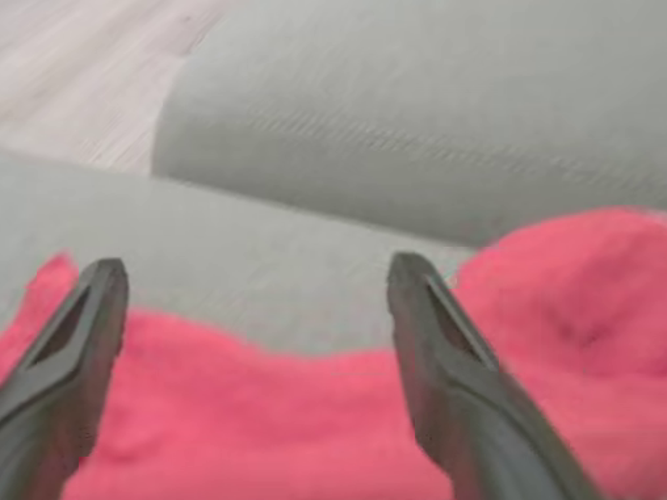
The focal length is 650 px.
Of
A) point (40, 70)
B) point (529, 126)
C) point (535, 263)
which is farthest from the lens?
point (40, 70)

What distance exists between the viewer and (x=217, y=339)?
0.692 feet

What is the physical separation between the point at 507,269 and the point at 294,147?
0.779 feet

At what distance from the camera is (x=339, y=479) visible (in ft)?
0.525

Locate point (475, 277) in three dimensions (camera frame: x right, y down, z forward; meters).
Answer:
(0.048, 0.009, 0.231)

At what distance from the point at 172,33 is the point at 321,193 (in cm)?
98.6

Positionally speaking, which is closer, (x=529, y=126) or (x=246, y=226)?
(x=246, y=226)

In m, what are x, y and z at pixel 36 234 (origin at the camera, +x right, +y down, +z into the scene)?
(-0.139, -0.007, 0.288)

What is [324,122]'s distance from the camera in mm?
432

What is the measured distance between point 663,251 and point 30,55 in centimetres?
128.9

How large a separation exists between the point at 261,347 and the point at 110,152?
0.821 meters

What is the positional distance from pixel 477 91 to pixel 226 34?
208 millimetres

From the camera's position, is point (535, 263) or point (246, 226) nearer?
point (535, 263)

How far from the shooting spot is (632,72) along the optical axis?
1.387 ft

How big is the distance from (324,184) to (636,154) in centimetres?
18.4

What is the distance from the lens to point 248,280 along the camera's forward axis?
0.266m

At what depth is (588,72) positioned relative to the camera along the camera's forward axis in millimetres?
425

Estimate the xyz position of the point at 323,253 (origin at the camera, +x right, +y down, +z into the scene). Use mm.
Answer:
(-5, 2, 285)

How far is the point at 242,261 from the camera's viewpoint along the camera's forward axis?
0.277 meters

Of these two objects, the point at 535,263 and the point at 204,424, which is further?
the point at 535,263

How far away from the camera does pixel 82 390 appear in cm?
8.0

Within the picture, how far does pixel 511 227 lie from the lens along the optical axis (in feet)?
1.354

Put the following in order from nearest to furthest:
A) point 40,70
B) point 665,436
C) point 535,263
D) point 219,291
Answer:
point 665,436 < point 535,263 < point 219,291 < point 40,70
